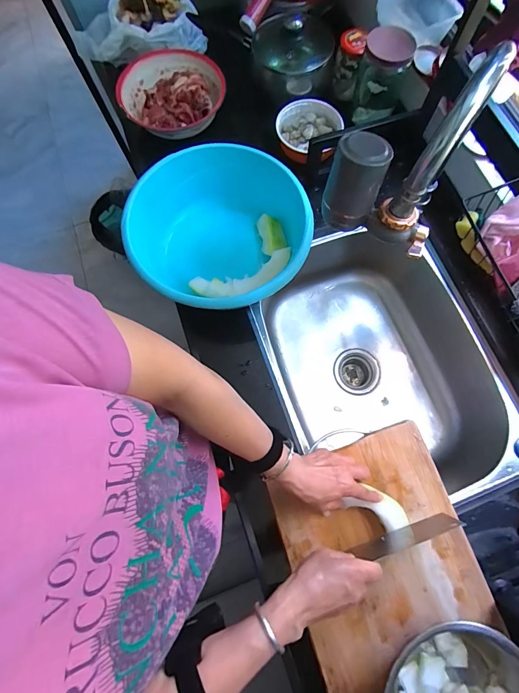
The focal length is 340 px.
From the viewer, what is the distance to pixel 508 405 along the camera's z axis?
658 millimetres

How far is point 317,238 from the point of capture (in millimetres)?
714

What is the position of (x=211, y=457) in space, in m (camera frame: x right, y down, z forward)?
(-0.058, 0.135, 0.442)

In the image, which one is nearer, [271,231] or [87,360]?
[87,360]

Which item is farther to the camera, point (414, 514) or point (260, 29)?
point (260, 29)

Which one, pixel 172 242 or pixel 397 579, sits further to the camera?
pixel 172 242

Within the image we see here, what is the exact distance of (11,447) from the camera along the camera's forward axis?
0.608 ft

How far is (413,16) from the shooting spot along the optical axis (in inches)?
27.32

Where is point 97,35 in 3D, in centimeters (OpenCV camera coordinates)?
(-37.9, -73.7, 78.3)

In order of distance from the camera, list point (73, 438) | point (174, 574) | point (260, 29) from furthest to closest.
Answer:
point (260, 29)
point (174, 574)
point (73, 438)

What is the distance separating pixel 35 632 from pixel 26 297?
179mm

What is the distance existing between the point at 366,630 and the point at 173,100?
1.006m

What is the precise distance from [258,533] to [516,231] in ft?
2.333

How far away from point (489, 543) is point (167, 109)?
110.7 centimetres

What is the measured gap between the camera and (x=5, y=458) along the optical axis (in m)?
0.182

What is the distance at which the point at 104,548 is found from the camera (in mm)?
222

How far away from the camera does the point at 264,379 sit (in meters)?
0.624

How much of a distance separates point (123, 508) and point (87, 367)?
0.097 m

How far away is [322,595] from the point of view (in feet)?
1.324

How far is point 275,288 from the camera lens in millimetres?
550

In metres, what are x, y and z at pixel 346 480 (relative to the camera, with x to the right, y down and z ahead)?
(0.124, 0.186, 0.489)

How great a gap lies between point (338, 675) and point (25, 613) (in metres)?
0.517

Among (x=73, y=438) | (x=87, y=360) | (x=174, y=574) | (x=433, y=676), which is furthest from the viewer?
(x=433, y=676)
